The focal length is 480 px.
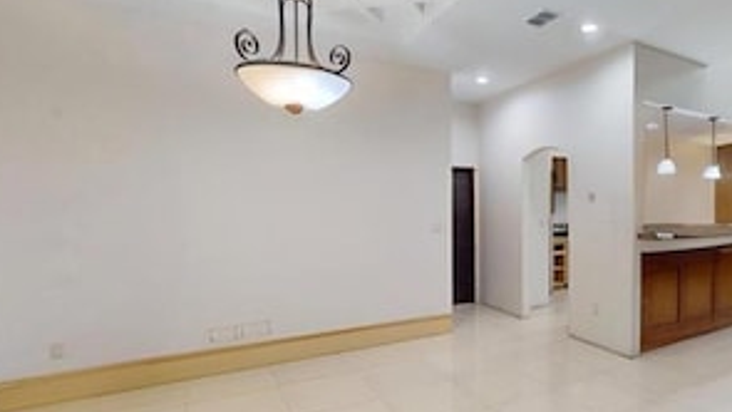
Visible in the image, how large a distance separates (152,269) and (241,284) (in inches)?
25.1

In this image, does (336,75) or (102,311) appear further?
(102,311)

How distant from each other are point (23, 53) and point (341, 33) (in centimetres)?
212

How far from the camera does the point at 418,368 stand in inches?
161

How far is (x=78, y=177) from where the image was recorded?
4168mm

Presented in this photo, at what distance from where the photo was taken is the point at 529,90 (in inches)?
208

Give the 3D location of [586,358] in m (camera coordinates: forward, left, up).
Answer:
(3.85, -2.01, -1.38)

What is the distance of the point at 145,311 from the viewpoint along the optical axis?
4278 mm

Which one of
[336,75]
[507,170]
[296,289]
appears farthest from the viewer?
[507,170]

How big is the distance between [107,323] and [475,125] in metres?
4.44

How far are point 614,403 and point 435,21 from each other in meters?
3.18

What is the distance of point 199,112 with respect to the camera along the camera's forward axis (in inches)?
174

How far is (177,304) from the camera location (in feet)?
14.2

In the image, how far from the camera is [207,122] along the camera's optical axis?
444 centimetres

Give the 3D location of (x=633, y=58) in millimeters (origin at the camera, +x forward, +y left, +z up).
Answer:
(3772, -2432, 1333)

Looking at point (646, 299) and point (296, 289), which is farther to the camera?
point (296, 289)

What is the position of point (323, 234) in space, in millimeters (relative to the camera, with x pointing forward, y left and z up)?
(4709, 258, -273)

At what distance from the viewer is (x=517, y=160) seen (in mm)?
5481

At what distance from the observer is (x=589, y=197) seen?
170 inches

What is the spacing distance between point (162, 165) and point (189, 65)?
825mm

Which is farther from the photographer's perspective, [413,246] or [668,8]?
[413,246]

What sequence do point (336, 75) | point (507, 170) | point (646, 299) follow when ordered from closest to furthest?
1. point (336, 75)
2. point (646, 299)
3. point (507, 170)

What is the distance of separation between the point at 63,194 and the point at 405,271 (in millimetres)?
2715
